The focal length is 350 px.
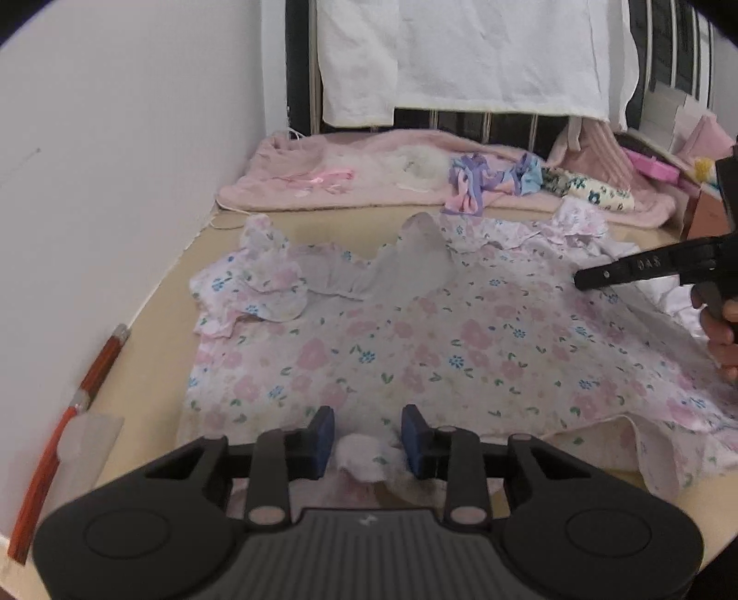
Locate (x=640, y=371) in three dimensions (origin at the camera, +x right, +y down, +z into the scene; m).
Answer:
(0.195, 0.027, 0.188)

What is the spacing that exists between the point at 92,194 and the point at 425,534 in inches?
11.43

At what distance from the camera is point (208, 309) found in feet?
0.743

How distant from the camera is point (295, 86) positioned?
64.4 cm

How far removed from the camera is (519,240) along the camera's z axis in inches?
13.20

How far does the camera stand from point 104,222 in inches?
7.88

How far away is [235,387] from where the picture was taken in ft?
0.610

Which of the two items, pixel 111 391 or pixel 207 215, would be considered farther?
pixel 207 215

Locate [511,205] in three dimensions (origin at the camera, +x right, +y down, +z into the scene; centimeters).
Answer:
(21.5, -19.3, 45.8)

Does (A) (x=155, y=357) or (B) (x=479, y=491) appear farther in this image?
(A) (x=155, y=357)

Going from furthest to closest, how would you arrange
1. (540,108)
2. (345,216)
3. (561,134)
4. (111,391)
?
1. (561,134)
2. (540,108)
3. (345,216)
4. (111,391)

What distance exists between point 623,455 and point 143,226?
0.408m

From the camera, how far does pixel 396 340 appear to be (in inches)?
8.22

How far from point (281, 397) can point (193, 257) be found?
244mm

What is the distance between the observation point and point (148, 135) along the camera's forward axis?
24.2 centimetres

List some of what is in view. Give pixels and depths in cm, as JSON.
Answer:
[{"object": "white wall", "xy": [116, 162], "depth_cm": 20.1}]

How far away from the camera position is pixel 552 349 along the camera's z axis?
21.0 centimetres

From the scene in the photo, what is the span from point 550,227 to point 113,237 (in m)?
0.455
